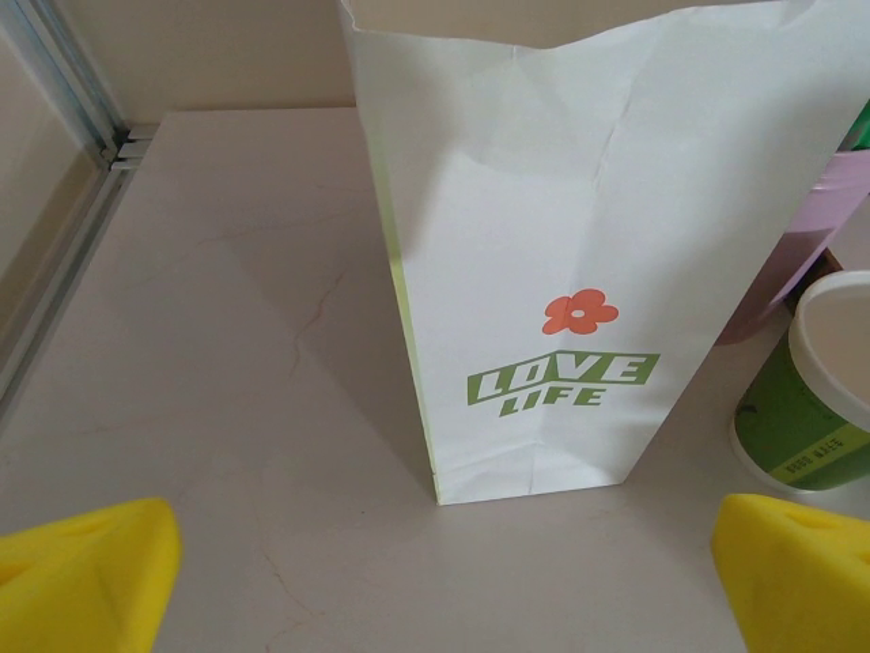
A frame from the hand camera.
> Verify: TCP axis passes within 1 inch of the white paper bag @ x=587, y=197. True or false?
False.
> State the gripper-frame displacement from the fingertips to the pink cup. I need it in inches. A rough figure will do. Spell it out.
Eight inches to the right, one inch up, eight inches forward.
